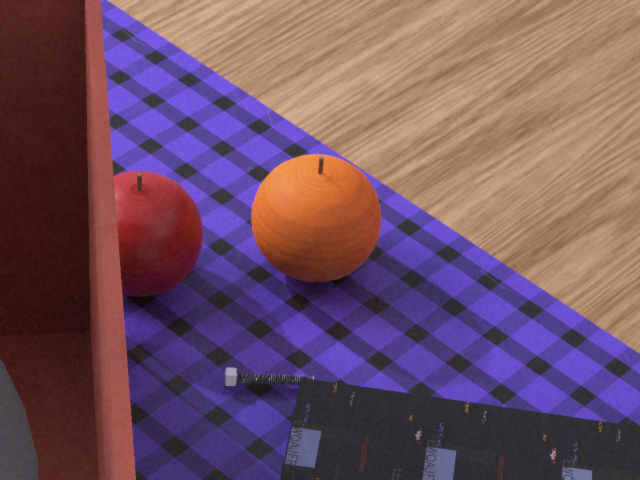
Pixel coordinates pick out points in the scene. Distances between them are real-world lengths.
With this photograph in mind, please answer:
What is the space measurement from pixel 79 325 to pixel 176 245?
0.064m

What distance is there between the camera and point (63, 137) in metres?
0.956

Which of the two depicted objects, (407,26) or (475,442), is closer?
(475,442)

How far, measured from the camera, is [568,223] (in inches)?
90.65

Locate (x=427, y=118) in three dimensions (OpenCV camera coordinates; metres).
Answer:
(0.127, -0.143, 2.424)

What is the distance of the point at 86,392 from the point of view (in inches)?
39.92

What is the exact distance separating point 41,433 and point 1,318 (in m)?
0.071

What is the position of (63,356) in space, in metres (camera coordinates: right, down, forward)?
(-0.129, 0.058, 1.031)

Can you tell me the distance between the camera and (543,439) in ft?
3.262

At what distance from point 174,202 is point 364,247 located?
10.1 cm

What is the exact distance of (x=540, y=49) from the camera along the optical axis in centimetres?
253.7

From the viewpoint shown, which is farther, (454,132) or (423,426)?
(454,132)

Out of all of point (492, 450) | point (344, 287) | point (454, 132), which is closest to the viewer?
point (492, 450)

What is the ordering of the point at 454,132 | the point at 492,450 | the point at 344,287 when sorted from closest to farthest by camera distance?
the point at 492,450 < the point at 344,287 < the point at 454,132

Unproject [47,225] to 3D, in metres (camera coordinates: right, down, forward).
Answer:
(-0.132, -0.007, 0.992)

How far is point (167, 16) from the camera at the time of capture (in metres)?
2.539

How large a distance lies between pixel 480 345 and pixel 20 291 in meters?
0.237

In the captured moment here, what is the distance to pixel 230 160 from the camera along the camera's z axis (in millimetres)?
1155

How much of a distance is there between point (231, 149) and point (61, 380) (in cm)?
20.3

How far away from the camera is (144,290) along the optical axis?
3.430 feet

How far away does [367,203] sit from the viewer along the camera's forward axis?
105.7 cm

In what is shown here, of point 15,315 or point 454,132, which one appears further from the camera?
point 454,132

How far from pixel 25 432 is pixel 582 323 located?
40.9 centimetres
